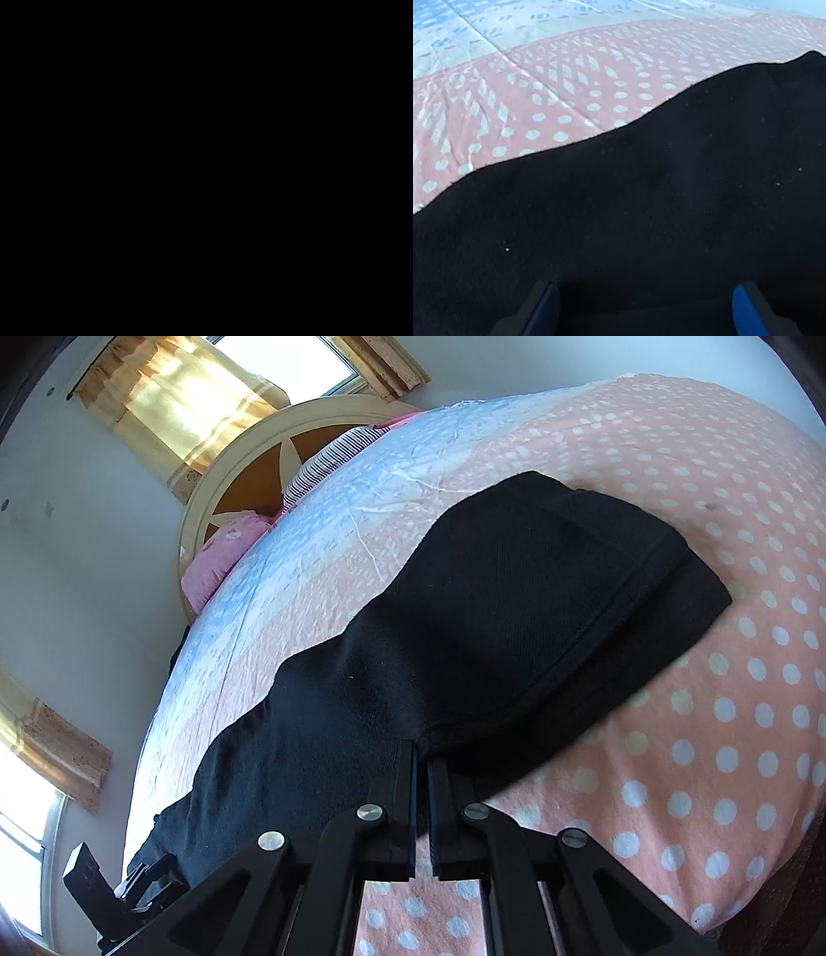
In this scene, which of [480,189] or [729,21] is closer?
[480,189]

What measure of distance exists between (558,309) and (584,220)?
42 mm

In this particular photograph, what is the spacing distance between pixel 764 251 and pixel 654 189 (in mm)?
59

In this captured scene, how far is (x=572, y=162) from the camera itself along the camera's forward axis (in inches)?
6.27

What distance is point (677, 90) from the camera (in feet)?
0.846

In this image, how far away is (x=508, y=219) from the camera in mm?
130

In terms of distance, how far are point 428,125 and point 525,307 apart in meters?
0.193

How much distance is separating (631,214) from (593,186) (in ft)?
0.072

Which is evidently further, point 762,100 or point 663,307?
point 762,100

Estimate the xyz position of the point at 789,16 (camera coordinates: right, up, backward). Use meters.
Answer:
(0.368, 0.349, -0.614)

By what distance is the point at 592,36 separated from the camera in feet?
1.215

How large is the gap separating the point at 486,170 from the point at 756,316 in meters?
0.124

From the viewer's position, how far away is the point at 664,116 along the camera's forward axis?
19.8 centimetres

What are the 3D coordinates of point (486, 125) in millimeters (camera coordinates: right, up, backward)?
(-95, 32, -222)

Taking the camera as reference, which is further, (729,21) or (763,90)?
(729,21)

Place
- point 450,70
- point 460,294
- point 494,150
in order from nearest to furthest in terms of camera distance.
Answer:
point 460,294, point 494,150, point 450,70

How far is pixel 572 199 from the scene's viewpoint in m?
0.144

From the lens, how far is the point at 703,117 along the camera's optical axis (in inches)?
7.75

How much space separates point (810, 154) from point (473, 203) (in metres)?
0.190

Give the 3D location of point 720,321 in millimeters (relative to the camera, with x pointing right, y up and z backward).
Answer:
(36, -55, -106)

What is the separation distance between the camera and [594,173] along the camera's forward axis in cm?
15.7

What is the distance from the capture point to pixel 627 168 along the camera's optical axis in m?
0.164

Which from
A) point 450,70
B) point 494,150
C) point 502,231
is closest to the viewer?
point 502,231
